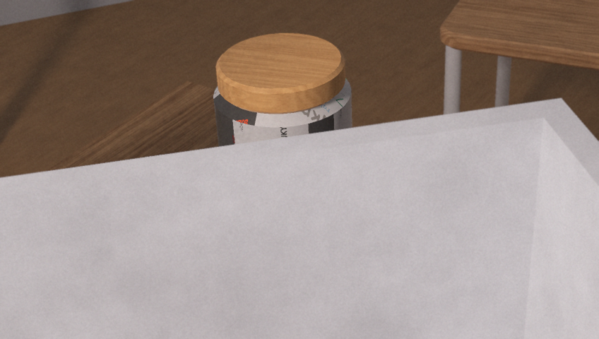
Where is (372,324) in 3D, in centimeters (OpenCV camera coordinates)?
(2.6, 5.6, 38.2)

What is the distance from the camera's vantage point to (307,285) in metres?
0.366

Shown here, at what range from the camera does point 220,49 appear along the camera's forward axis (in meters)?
2.804

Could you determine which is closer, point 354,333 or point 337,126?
point 354,333

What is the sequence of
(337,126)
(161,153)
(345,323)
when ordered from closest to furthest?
(345,323) → (337,126) → (161,153)

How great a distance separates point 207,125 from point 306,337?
0.433 meters

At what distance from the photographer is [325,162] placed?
0.341 m

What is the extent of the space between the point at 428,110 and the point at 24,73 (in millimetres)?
1053

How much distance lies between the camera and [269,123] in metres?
0.546

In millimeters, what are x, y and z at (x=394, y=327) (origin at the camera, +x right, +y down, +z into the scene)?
(35, 57, 384)

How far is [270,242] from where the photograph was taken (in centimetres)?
35.3

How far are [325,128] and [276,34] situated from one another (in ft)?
0.232

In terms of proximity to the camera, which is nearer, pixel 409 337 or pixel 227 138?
pixel 409 337

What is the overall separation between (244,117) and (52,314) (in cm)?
22.0

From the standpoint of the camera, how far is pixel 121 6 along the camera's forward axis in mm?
3074

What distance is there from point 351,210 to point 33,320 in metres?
0.112

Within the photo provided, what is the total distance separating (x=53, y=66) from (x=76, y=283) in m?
2.505

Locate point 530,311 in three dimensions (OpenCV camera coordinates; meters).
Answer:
(0.085, 0.052, 0.388)

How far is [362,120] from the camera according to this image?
8.055ft

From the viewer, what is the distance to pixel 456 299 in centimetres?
38.3

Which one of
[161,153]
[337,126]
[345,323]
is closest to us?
[345,323]

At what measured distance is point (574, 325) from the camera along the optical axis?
0.348 metres

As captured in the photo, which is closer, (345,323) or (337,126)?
(345,323)
